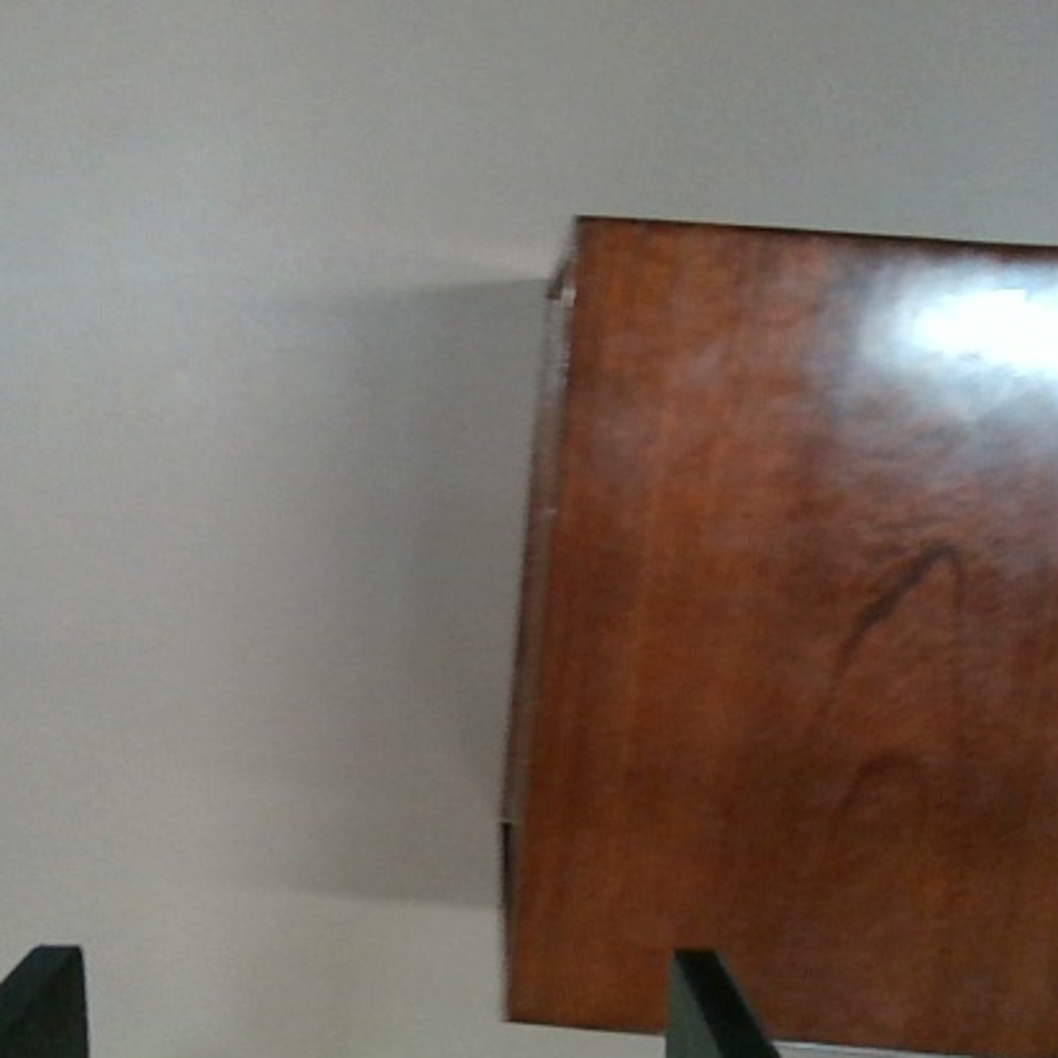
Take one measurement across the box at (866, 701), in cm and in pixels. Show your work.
True size: about 33.8 cm
Endpoints: (840, 1043), (902, 239)
Apparent size = sqrt((902 - 840)^2 + (1043 - 239)^2) = 806 px
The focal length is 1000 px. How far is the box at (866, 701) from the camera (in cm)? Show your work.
Depth = focal length * true size / apparent size = 1000 * 33.8 / 806 = 41.9 cm
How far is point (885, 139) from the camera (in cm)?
55.0
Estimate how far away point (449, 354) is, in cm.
58.8
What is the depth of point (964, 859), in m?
0.42
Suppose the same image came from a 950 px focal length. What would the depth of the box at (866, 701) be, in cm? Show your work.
Depth = focal length * true size / apparent size = 950 * 33.8 / 806 = 39.8 cm
